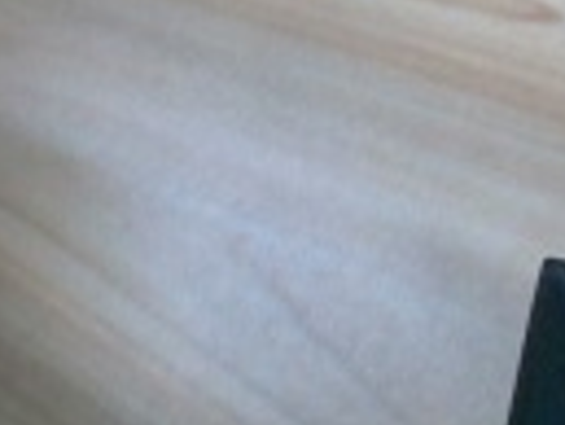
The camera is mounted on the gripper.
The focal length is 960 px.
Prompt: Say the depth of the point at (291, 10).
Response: About 172 millimeters from the camera.

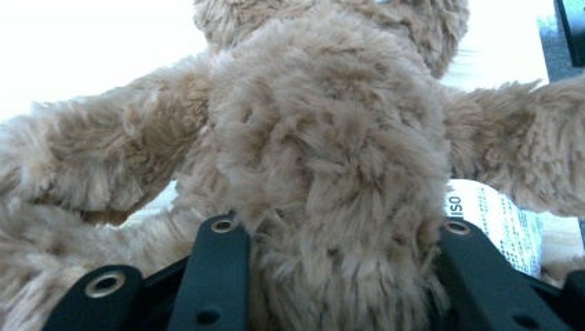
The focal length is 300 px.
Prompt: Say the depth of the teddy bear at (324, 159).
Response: About 73 millimeters from the camera.

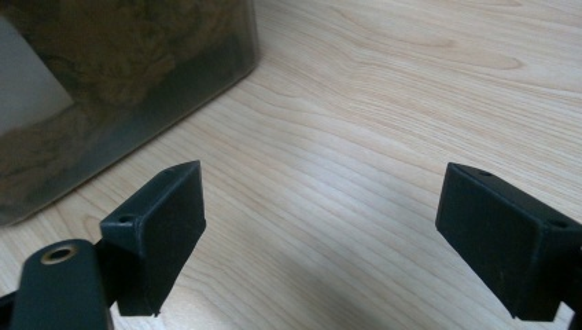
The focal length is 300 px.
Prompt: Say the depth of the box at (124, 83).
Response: About 155 millimeters from the camera.

